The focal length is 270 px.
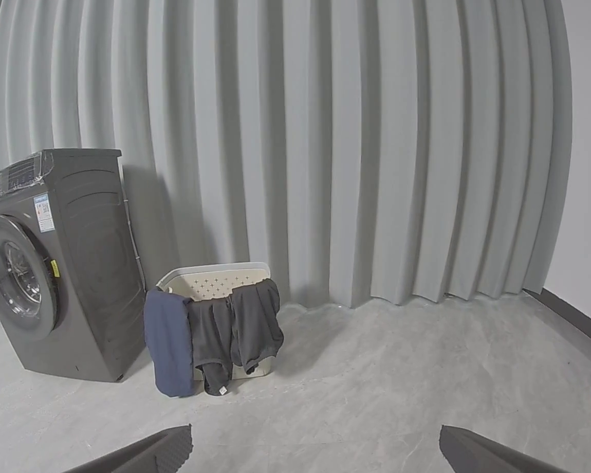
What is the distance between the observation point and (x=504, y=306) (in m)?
1.248

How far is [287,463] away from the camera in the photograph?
0.516 metres

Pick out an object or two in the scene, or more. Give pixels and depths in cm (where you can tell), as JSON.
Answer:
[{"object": "basket", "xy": [215, 279], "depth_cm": 99.6}, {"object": "washing machine", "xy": [56, 259]}]

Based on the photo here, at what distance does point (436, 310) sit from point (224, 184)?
3.939 ft

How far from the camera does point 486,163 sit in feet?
3.713

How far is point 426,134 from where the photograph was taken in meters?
1.141

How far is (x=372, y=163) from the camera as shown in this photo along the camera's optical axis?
118.1cm

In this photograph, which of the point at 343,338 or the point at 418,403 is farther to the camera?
the point at 343,338

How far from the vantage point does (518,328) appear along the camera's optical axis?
1018 mm

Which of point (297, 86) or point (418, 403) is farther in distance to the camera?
point (297, 86)

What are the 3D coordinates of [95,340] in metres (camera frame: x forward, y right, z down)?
(0.745, -0.694, 0.318)

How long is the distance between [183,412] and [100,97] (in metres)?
1.400

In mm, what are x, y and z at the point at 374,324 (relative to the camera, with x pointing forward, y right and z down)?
(1161, 370, 398)

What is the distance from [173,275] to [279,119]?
2.528 feet

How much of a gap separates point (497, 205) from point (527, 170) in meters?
0.277

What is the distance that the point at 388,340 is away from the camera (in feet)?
3.372

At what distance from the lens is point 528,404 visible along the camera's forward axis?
580 mm

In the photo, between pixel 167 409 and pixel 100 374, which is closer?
pixel 167 409
